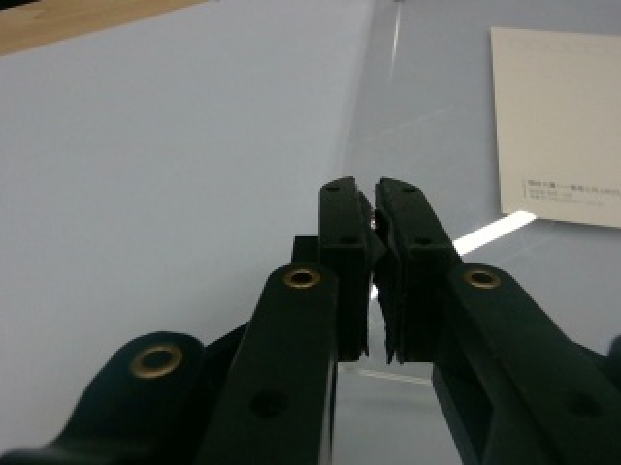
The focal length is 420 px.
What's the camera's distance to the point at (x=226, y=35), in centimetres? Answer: 25.7 cm
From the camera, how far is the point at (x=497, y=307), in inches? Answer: 2.7 in
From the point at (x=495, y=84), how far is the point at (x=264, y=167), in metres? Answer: 0.128 m
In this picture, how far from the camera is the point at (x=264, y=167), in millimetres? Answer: 197 mm
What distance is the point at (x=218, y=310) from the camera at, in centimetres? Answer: 16.1 cm
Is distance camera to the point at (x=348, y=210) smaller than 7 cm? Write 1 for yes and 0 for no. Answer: 0
